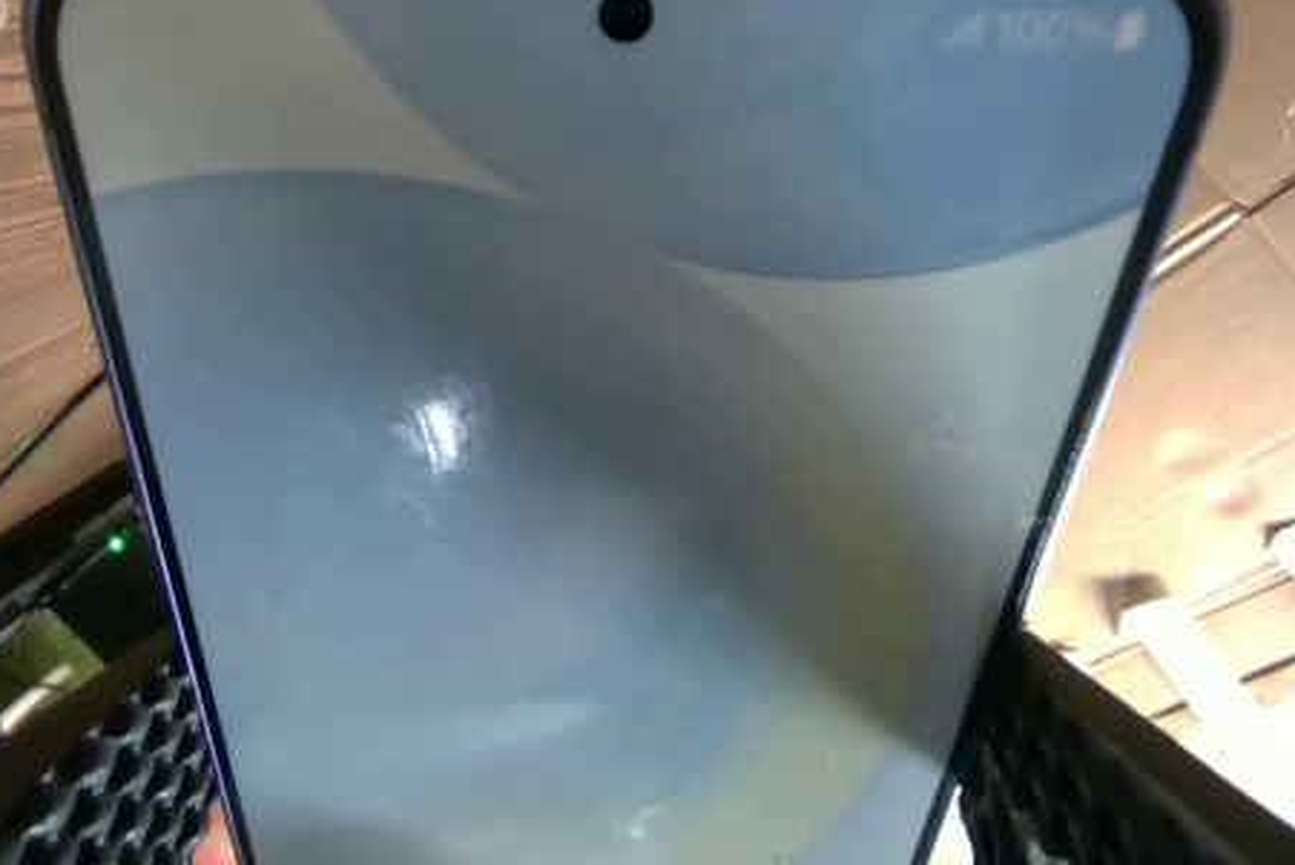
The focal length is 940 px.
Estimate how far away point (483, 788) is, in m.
0.091
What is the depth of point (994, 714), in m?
0.080
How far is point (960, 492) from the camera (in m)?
0.074
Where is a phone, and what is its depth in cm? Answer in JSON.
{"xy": [615, 219], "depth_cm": 6.4}
